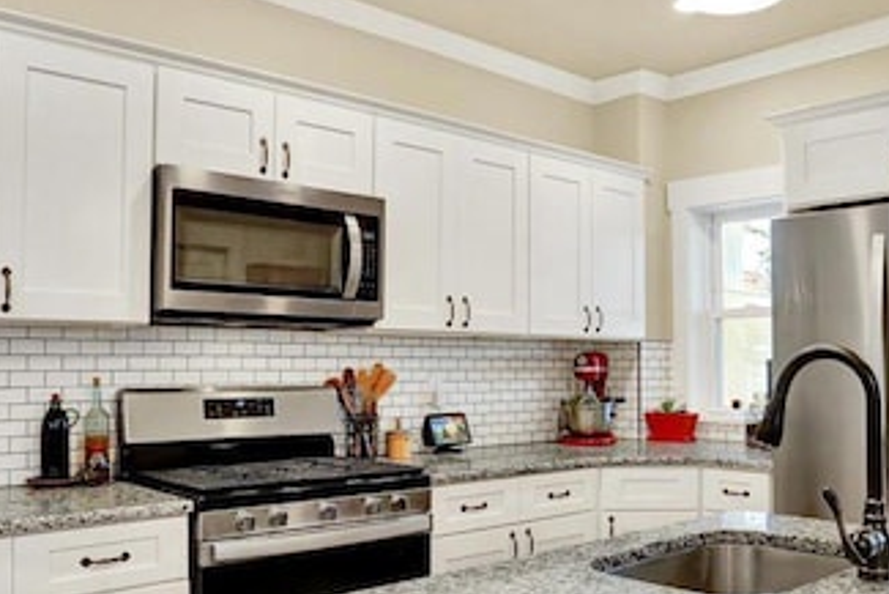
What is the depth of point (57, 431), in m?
2.809
